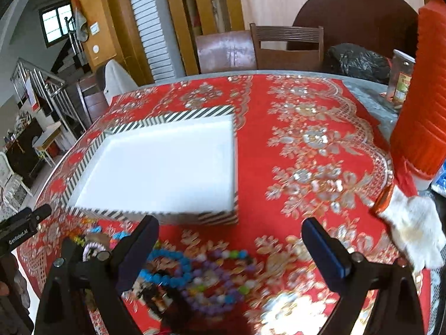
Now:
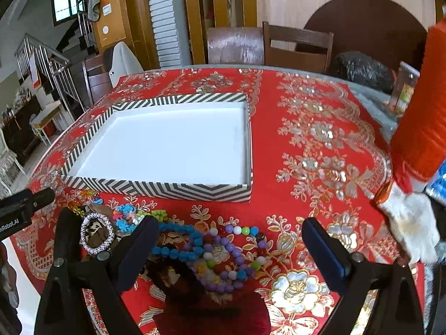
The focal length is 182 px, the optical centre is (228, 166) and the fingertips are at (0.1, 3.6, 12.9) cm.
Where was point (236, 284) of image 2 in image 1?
[225, 307]
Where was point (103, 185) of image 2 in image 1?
[98, 215]
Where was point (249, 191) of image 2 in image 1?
[235, 215]
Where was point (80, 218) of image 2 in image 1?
[81, 247]
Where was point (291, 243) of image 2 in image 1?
[281, 265]
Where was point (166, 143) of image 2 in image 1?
[156, 167]
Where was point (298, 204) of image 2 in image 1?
[289, 222]
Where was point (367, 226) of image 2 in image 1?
[365, 238]
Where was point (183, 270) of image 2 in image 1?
[175, 295]
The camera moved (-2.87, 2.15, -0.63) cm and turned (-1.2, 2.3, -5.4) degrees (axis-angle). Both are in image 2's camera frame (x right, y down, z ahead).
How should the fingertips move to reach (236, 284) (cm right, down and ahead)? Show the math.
Same point in image 1: (225, 307)
Lens distortion: too large to triangulate
Estimated depth: about 14.8 cm
Right of the camera: about 0.7 cm
Down from the camera: about 11.3 cm
Offset = (right, down, depth) - fingertips = (0.7, 11.3, 14.8) - (0.1, 3.6, 12.9) = (0.6, 7.7, 1.9) cm
Between the fingers? no
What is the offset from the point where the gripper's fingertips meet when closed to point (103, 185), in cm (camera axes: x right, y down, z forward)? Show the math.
Same point in image 1: (98, 215)
Lens distortion: too large to triangulate
Estimated depth: about 21.2 cm
Right of the camera: about -17.8 cm
Down from the camera: about 2.7 cm
Offset = (right, down, depth) - fingertips = (-17.8, 2.7, 21.2) - (0.1, 3.6, 12.9) = (-17.9, -0.9, 8.3) cm
Between the fingers? no
